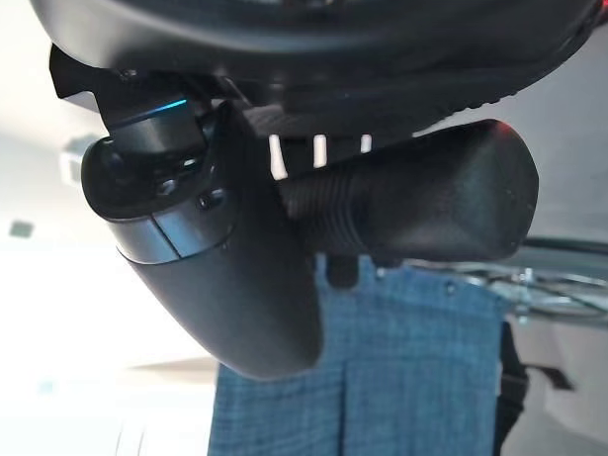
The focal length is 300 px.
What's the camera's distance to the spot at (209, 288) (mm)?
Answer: 63 mm.
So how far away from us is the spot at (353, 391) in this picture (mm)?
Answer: 198 mm.
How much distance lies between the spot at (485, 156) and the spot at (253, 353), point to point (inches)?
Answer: 2.9 in.
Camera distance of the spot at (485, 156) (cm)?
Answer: 6.3 cm.
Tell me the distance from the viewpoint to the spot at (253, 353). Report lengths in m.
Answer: 0.079 m.
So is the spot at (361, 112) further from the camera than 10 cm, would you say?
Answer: Nope.
